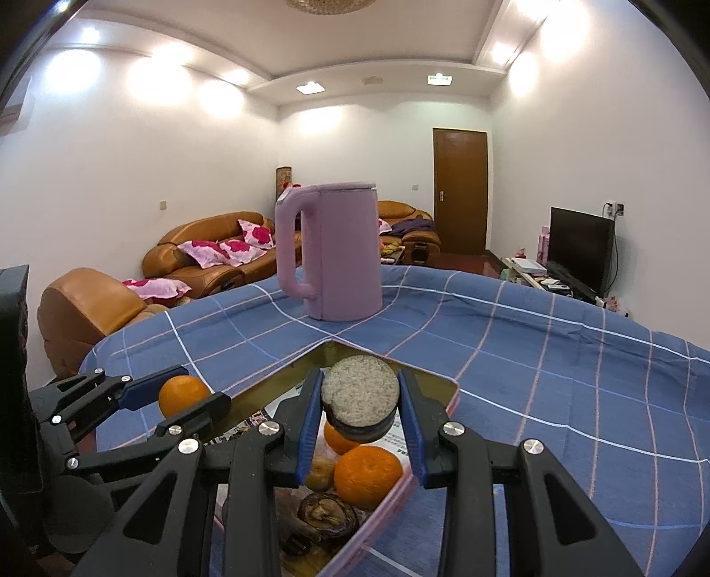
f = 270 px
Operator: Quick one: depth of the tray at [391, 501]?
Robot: 12 centimeters
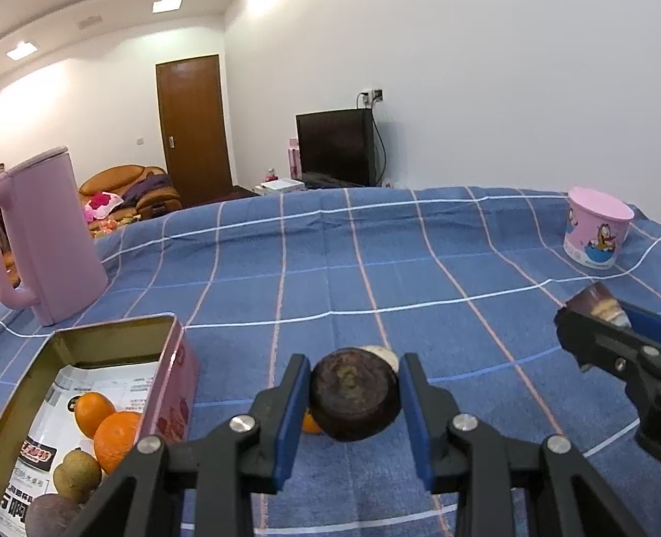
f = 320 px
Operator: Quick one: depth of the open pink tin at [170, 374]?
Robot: 17 centimeters
